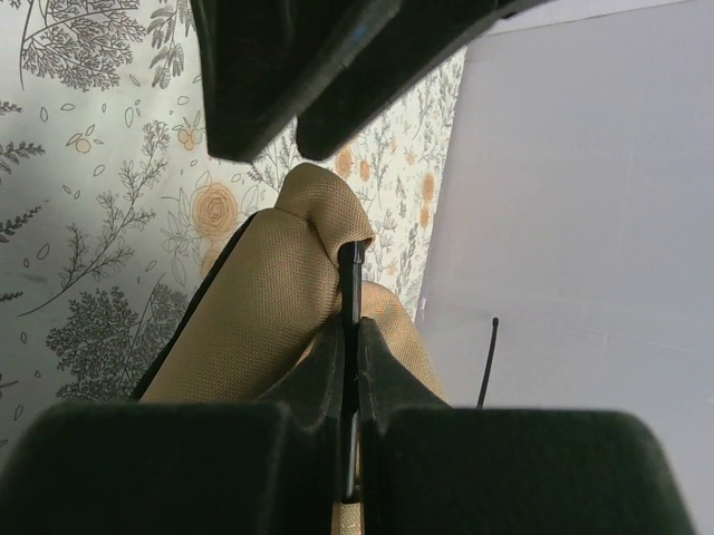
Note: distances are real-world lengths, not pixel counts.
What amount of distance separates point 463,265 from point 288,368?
51.6 centimetres

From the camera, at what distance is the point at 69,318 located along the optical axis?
9.19 inches

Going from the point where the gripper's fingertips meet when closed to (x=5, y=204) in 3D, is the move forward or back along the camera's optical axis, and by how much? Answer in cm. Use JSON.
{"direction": "forward", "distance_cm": 5.4}

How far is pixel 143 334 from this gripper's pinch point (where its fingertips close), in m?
0.180

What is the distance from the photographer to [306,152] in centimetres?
16.1

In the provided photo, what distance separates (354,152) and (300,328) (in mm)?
340

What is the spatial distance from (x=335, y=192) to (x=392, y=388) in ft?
0.212

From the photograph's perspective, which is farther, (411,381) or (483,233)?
(483,233)

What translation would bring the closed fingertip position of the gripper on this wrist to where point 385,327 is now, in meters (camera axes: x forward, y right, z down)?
(0.012, 0.012, 0.001)

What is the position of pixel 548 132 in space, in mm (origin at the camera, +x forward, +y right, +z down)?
(580, 254, -187)

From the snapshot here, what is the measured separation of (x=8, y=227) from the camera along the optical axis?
0.206 metres

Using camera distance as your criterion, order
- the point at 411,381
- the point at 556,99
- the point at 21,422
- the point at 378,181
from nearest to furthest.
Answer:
the point at 411,381 < the point at 21,422 < the point at 378,181 < the point at 556,99

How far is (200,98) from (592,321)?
18.96 inches

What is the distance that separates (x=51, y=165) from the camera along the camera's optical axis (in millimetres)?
218

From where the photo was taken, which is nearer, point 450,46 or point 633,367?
point 450,46

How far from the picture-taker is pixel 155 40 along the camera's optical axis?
25.4cm

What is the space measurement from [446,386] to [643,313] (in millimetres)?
251

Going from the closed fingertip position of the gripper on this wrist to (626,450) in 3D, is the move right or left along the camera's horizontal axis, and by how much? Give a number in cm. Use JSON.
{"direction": "right", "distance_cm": 2.1}

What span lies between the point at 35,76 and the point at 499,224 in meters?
0.520

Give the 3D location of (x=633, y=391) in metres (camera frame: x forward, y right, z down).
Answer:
(0.486, 0.309, 0.134)

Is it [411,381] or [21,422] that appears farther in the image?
[21,422]

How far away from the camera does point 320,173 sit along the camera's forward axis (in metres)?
0.131

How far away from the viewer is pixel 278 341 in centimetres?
12.4

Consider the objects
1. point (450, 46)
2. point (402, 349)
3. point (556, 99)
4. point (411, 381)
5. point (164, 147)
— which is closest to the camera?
point (411, 381)

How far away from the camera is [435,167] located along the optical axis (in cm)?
60.8

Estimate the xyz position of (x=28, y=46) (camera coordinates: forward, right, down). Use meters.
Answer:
(0.204, -0.155, -0.107)

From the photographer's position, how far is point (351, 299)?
5.19 inches
